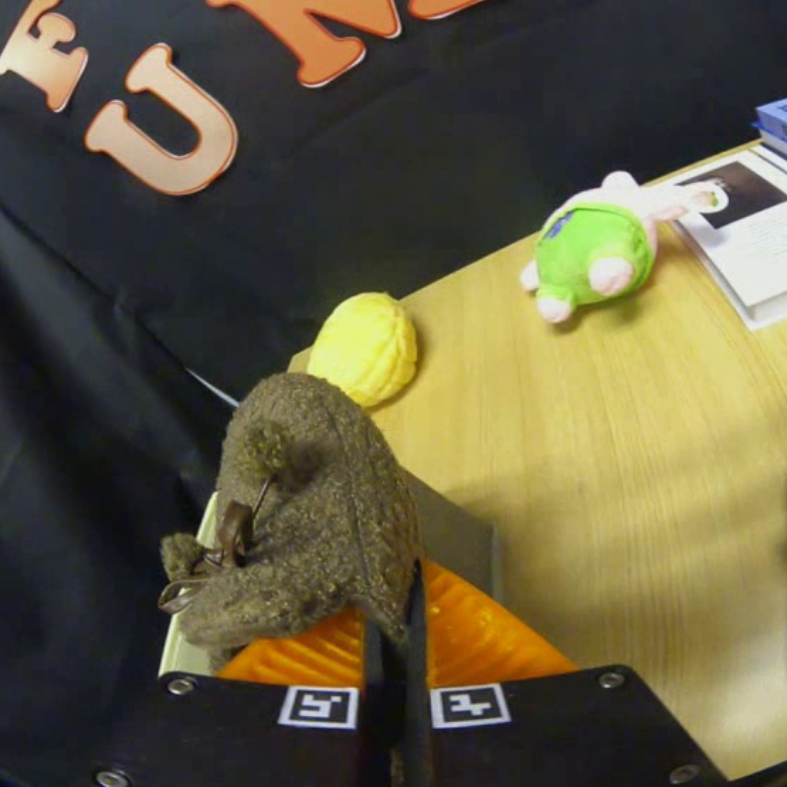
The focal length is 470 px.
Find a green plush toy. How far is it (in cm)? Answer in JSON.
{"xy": [599, 248], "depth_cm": 37.3}
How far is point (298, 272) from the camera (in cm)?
83.9
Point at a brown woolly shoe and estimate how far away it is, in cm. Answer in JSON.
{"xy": [308, 508], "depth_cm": 12.8}
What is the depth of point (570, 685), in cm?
6.2
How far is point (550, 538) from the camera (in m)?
0.330
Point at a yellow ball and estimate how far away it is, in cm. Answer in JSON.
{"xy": [365, 346], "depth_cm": 55.1}
